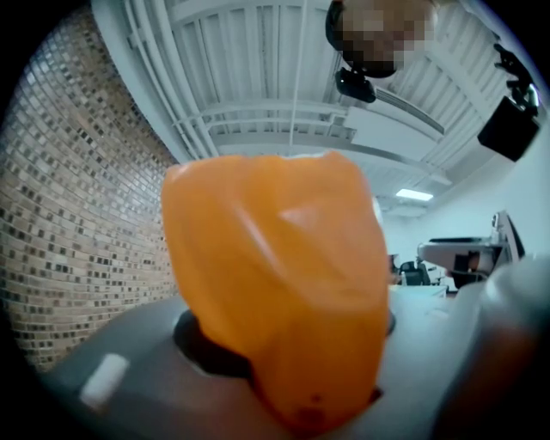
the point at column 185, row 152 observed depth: 136.8 cm.
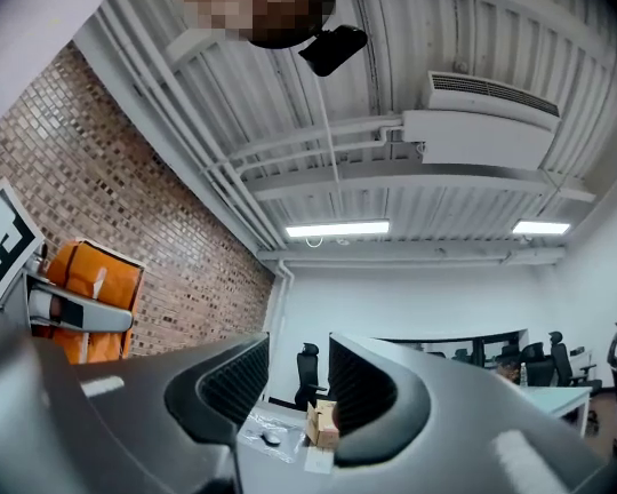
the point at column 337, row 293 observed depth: 280.8 cm.
